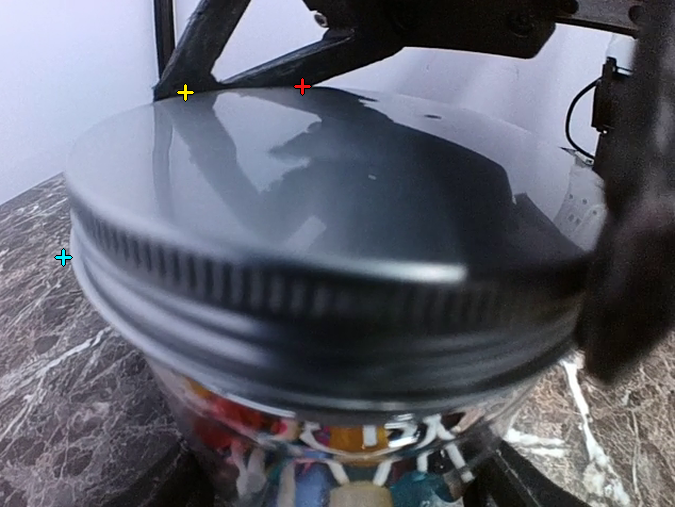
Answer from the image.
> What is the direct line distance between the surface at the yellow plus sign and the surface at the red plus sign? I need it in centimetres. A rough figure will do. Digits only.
4
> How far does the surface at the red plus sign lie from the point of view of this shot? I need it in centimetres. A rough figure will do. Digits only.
10
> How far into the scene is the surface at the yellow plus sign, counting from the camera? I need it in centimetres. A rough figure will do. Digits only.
7
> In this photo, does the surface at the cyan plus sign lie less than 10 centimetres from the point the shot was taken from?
no
